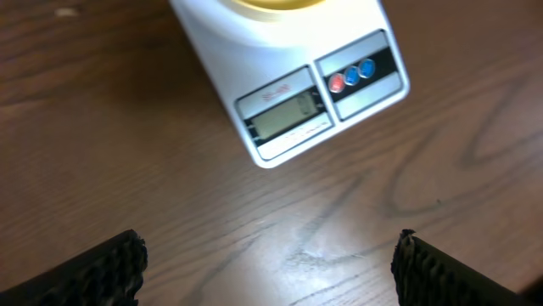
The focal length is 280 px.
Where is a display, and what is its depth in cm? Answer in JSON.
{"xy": [294, 110], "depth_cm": 22.4}
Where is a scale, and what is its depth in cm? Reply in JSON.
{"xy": [306, 70], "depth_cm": 22.1}
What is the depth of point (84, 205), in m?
0.22
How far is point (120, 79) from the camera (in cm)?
22.0
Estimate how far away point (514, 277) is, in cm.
28.6
